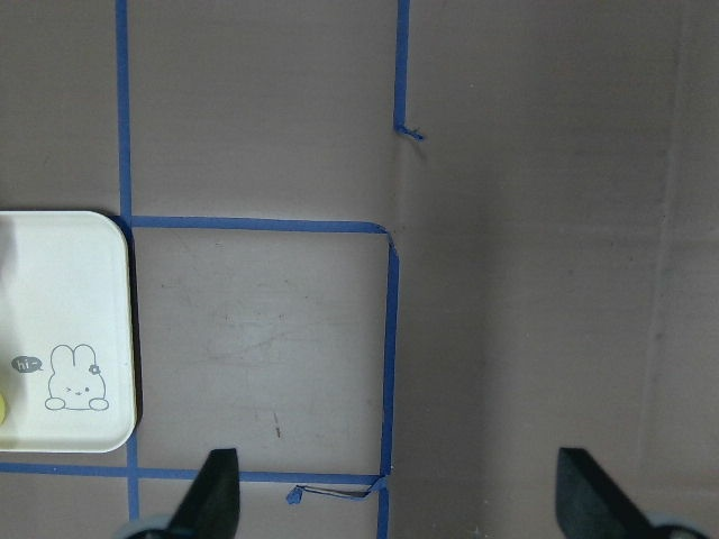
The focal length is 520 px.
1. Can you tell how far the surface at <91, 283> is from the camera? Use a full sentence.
The distance from the camera to the surface at <91, 283> is 47.1 cm.
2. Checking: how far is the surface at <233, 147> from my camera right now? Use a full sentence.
The picture puts the surface at <233, 147> at a depth of 45.6 cm.
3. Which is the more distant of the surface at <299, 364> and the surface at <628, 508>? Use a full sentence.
Comparing the surface at <299, 364> with the surface at <628, 508>, the object at greater depth is the surface at <299, 364>.
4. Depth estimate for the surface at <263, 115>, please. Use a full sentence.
The distance between the lens and the surface at <263, 115> is 45.2 cm.
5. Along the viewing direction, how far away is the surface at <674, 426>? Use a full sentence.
The distance between the lens and the surface at <674, 426> is 48.7 cm.
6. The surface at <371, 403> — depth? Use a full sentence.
In this image, the depth of the surface at <371, 403> is roughly 48.5 cm.
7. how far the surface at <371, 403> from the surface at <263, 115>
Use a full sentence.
The surface at <263, 115> lies at a distance from the surface at <371, 403> of about 27.7 cm.
